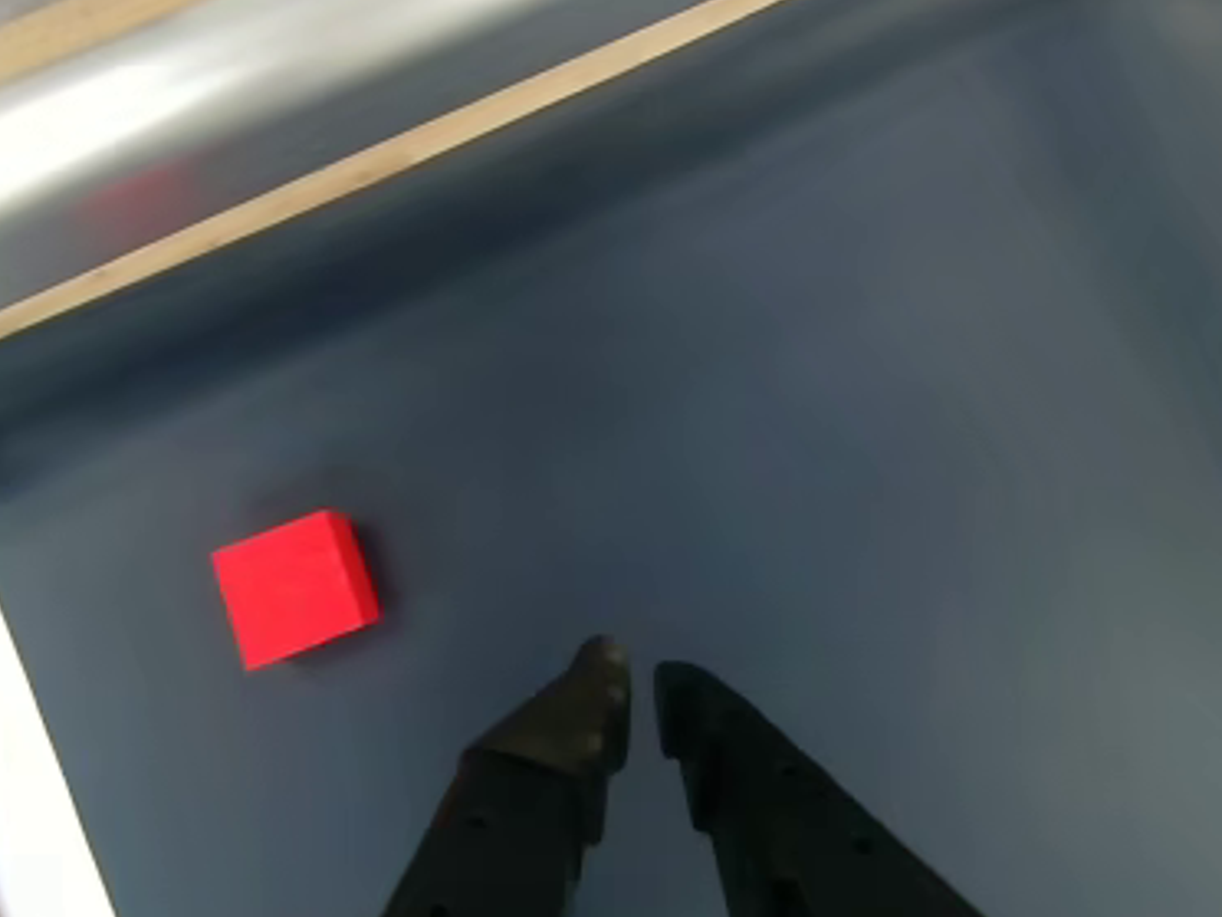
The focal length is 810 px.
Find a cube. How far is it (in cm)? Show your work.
Pixel: (297, 593)
Endpoints: (275, 526), (320, 650)
Size in pixels = sqrt((320 - 275)^2 + (650 - 526)^2) = 132 px
Actual size ≈ 3.2 cm
Distance from the camera = focal length * actual size / size in pixels = 810 * 3.2 / 132 = 19.6 cm
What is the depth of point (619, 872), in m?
0.213
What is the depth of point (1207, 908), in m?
0.216
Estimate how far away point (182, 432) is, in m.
0.231
